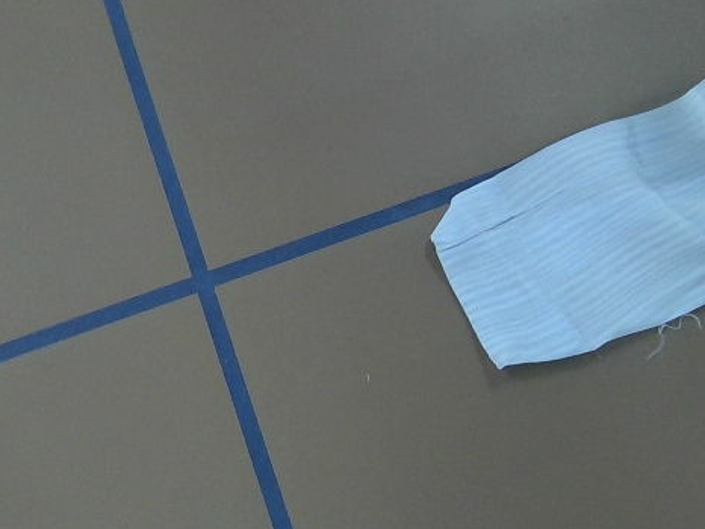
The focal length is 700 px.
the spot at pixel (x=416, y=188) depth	41.5 cm
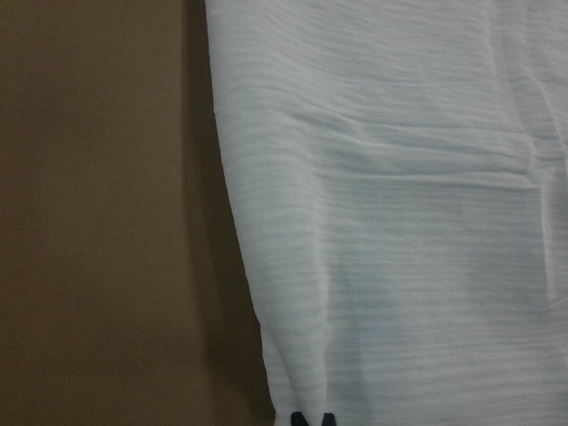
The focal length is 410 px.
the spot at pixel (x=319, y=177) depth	19.7 cm
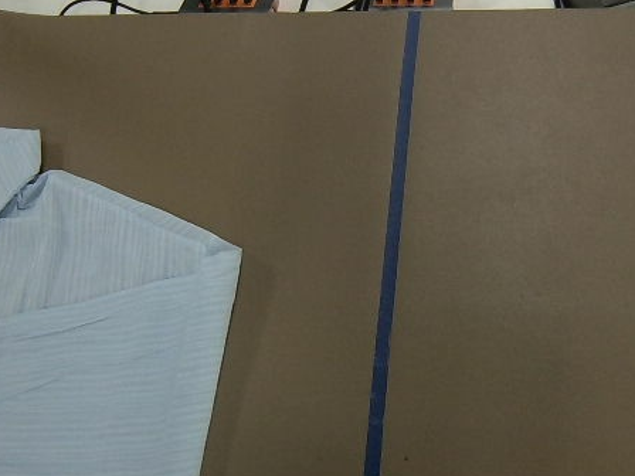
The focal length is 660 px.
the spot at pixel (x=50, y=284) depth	49.5 cm
